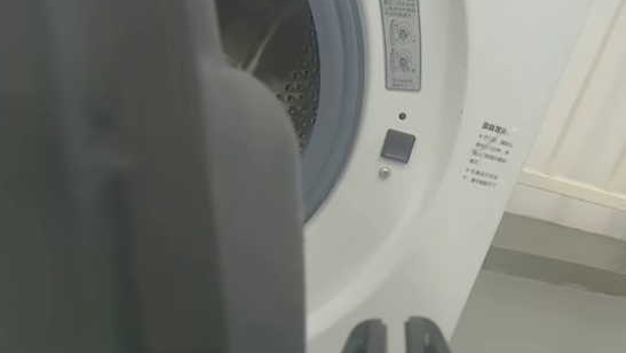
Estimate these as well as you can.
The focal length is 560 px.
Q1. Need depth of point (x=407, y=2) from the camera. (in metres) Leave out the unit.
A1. 0.39

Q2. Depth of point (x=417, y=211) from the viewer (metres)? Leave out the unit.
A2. 0.43

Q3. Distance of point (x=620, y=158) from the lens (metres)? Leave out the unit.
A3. 1.43

